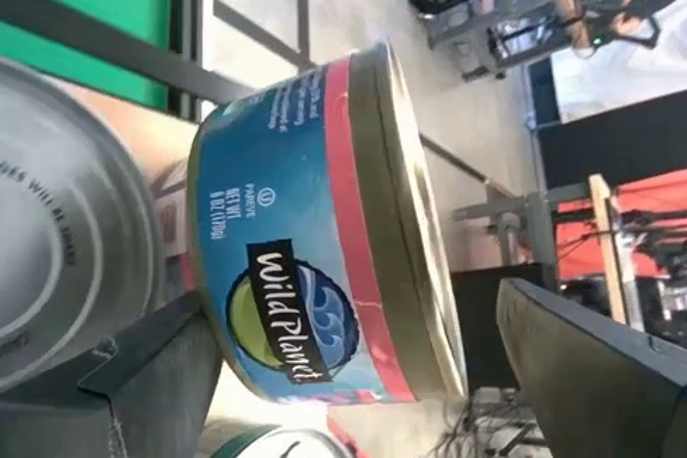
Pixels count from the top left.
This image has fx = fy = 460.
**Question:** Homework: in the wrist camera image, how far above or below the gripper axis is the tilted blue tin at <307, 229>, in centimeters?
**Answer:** 2.6 cm up.

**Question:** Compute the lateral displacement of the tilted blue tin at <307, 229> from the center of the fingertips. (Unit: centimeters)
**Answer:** 1.5 cm left.

